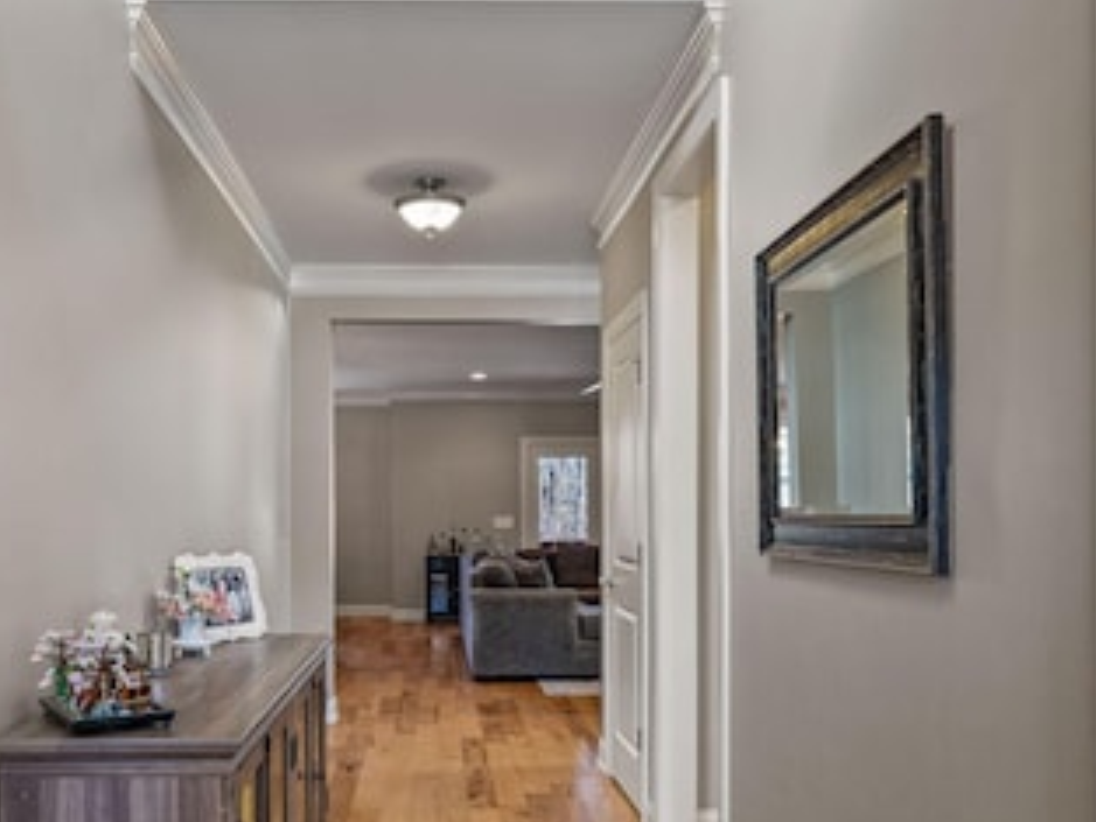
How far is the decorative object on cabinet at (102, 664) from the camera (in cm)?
221.5
